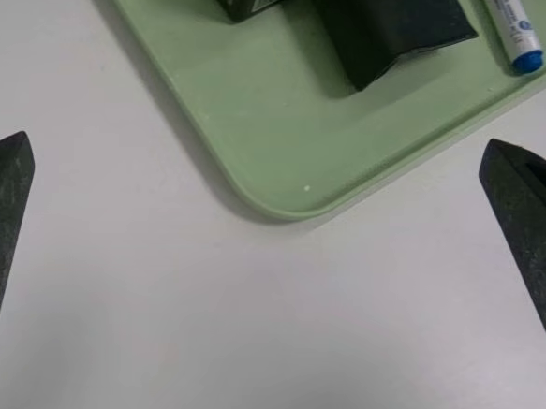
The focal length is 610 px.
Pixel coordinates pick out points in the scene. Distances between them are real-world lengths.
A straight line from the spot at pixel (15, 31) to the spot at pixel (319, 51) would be 0.16 m long.
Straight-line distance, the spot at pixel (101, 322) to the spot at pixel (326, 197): 0.12 m.
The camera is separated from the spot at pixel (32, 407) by 0.24 m.
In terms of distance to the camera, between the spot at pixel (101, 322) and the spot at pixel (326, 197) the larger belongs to the spot at pixel (326, 197).
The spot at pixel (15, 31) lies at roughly 0.29 m from the camera.
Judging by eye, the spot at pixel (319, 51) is 0.33 m from the camera.
